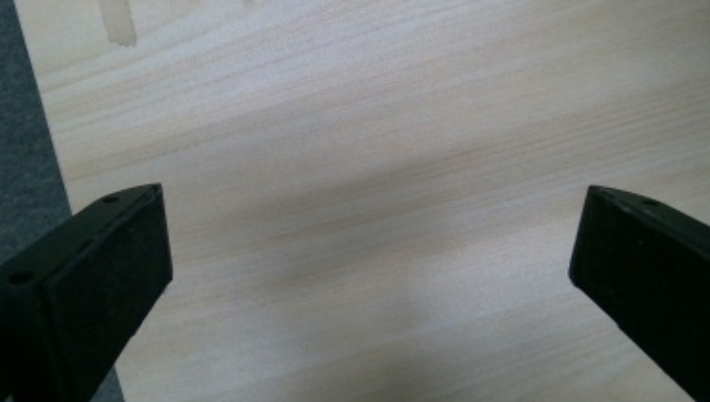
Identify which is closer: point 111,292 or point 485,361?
point 111,292

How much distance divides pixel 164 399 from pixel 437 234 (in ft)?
0.35

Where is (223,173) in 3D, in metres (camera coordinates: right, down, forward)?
(-0.044, -0.009, 0.137)

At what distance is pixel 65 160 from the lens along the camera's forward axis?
5.29 inches

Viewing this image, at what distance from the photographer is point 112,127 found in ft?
0.44

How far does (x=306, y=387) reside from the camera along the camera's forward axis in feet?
0.45

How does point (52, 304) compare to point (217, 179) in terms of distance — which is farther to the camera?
point (217, 179)

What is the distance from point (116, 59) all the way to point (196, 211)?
0.190 ft

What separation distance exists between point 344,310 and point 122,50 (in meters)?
0.12

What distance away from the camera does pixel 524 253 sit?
0.14m

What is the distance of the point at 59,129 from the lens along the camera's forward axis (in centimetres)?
13.4

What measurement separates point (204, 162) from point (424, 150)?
0.243 feet

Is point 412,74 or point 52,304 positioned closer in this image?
point 52,304

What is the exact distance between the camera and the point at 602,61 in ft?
0.47

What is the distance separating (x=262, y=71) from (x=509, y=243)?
0.10m

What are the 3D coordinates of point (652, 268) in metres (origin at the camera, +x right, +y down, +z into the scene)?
(0.053, 0.012, 0.074)

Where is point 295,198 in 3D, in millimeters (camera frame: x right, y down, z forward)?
(-20, -1, 138)

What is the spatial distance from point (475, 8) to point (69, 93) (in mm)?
140

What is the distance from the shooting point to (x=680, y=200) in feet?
0.47

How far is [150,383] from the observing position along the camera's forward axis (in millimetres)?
135

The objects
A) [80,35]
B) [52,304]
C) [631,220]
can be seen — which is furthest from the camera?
[80,35]

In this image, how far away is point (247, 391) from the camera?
0.14 meters

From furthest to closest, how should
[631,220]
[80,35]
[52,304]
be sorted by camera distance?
[80,35], [631,220], [52,304]
